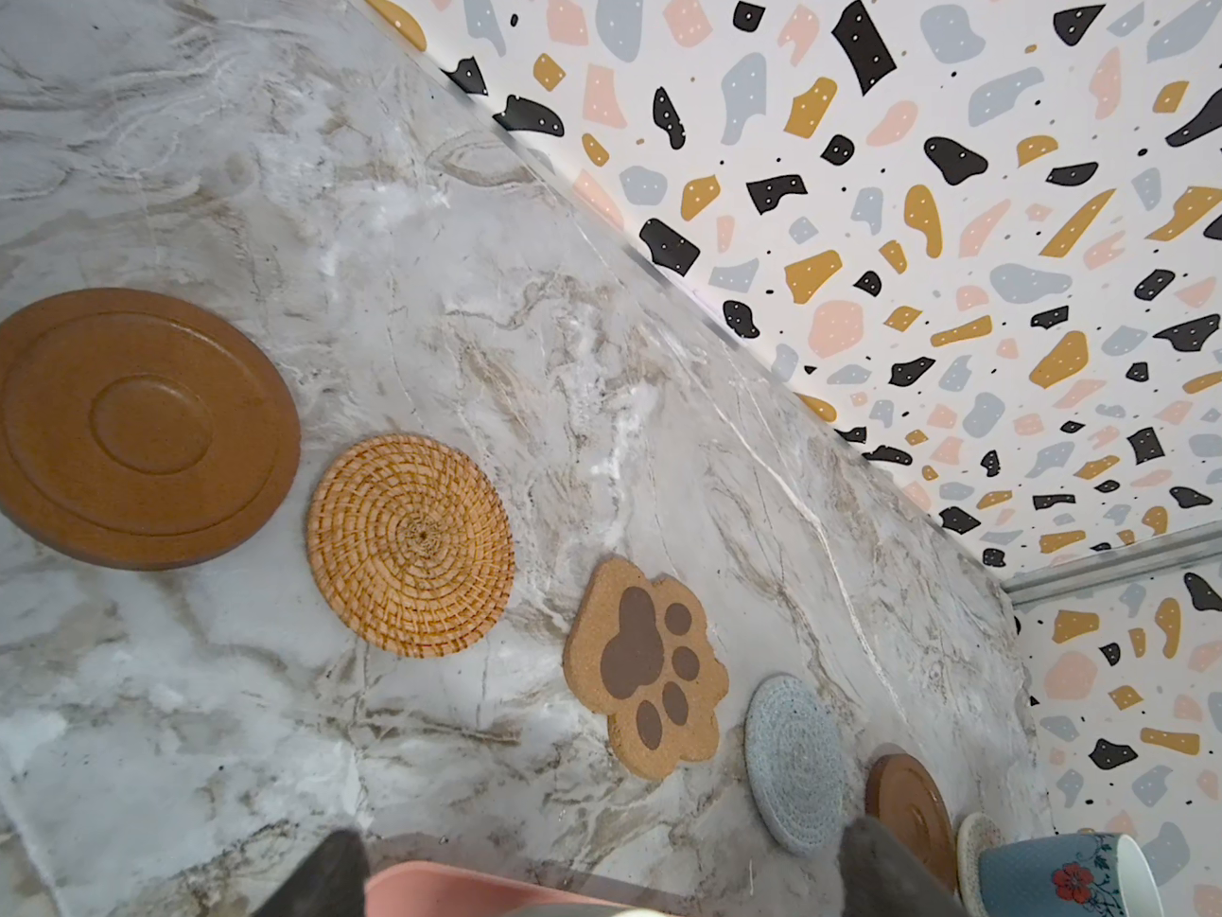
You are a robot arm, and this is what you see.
Side to side, the width of the cream woven round at x=413, y=561 is about 102 mm.
For the grey-blue crochet round at x=792, y=735 versus the brown disc at x=130, y=412, the deeper object is the grey-blue crochet round.
The photo places the cream woven round at x=413, y=561 at a depth of 309 mm.
The range from the camera to the flowered blue mug at x=1056, y=885 is 484 mm.
